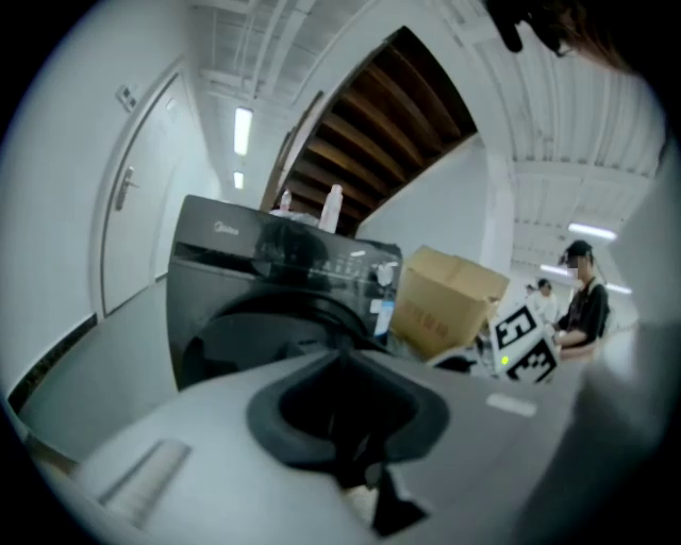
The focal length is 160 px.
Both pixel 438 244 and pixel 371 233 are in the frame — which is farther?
pixel 371 233

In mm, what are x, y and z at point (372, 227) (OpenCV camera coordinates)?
(457, -678, 2234)

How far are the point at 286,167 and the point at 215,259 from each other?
174.8 centimetres

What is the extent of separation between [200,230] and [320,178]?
1.65m

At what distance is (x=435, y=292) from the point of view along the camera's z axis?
0.79 meters

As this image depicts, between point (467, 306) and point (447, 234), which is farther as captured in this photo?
point (447, 234)

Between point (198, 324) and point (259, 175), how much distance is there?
3936mm

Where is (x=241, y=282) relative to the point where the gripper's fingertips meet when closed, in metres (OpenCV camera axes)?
(-0.195, -0.038, 0.162)

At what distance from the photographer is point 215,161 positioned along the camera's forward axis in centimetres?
233.8

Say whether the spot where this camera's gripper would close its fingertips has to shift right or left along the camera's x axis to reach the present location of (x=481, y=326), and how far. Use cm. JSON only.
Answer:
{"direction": "right", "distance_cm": 68.3}

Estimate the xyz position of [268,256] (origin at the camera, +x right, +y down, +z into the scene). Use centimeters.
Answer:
(-13.8, -3.5, 28.8)

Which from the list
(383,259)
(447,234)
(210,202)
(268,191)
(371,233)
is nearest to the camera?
(210,202)

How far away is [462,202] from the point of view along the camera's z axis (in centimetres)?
124.6

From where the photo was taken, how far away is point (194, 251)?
0.23 meters

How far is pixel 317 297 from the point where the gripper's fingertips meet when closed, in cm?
24.4

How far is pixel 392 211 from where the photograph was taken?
1.95 metres

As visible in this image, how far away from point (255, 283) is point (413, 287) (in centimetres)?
87.8

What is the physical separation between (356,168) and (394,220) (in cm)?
77.8

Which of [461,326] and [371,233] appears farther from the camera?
[371,233]

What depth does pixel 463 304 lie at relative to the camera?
0.67 metres

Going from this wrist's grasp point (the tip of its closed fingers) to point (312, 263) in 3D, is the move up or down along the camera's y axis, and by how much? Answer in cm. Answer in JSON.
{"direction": "up", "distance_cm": 7.6}

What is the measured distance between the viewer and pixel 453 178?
1.29 metres

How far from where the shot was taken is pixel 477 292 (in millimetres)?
648

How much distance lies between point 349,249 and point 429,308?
696mm

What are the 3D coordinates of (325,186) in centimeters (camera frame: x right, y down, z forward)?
(-18.8, -102.3, 173.1)

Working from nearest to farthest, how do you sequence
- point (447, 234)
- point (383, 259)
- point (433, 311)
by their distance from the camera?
point (383, 259), point (433, 311), point (447, 234)

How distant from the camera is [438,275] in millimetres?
816
